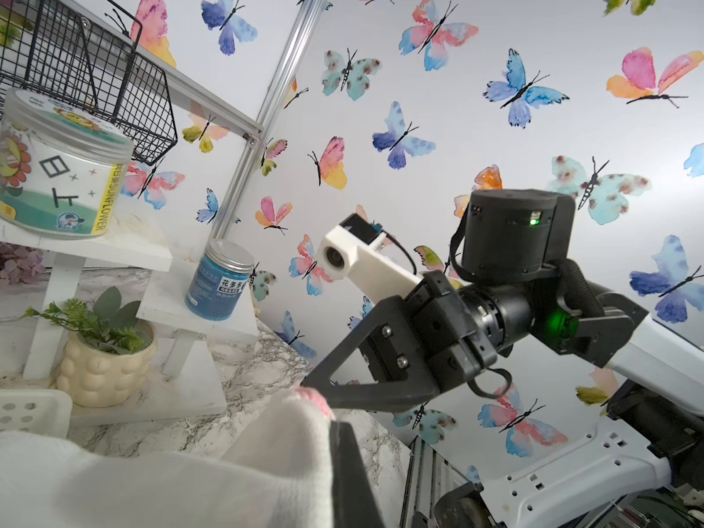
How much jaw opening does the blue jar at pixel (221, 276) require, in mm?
Roughly 61mm.
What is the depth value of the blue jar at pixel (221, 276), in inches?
I'd estimate 14.3in.
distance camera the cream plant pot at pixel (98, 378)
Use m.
Its depth is about 0.348m.
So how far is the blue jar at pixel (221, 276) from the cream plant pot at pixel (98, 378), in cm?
I'd say 18.0cm.
